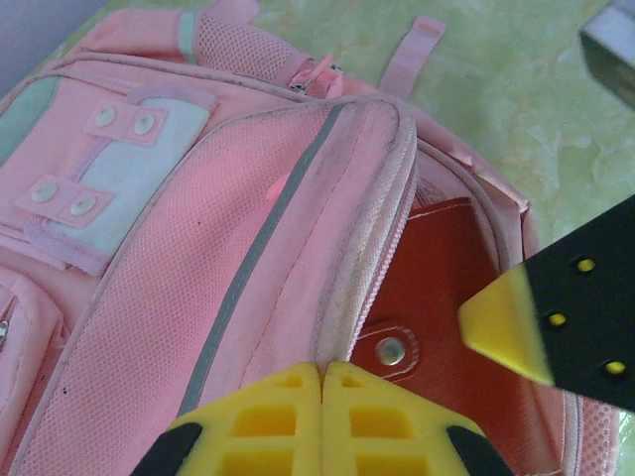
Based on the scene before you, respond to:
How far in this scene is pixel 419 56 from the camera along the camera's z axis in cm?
32.2

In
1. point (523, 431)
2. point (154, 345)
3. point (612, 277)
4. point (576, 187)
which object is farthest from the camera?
point (576, 187)

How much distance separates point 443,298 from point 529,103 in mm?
232

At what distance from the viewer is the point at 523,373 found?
0.381ft

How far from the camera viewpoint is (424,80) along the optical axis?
317 millimetres

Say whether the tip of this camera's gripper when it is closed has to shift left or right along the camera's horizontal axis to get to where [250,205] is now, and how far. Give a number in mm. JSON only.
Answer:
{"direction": "left", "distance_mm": 34}

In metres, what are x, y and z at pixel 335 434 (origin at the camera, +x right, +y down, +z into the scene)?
(0.003, 0.031, 0.061)

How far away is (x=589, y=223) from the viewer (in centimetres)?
10.4

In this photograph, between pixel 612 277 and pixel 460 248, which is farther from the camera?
pixel 460 248

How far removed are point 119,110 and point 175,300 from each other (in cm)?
13.5

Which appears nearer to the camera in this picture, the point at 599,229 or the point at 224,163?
the point at 599,229

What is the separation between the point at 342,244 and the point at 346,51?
0.271 metres

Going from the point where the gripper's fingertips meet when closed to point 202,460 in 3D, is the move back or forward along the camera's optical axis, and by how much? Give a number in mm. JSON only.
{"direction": "back", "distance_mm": 41}

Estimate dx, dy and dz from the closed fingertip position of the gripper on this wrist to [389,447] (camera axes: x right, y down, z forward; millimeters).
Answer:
(10, 2, -37)

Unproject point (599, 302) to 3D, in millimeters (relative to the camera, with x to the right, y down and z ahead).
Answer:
(74, 17, 102)

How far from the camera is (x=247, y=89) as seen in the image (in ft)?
0.757

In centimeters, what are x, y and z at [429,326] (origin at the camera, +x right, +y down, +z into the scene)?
(4.2, 3.4, 14.8)

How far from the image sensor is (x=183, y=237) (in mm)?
186

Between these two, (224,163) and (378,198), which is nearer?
(378,198)

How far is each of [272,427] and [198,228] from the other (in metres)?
0.131

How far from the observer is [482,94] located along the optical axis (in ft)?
1.014

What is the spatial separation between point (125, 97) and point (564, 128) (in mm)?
314

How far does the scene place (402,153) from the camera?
0.128m

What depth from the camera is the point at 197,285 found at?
18.0 cm

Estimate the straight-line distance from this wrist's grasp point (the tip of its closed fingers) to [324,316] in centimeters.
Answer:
1.1

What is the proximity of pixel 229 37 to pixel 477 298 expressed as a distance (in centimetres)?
23.3

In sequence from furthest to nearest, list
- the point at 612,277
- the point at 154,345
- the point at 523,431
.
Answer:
1. the point at 154,345
2. the point at 523,431
3. the point at 612,277
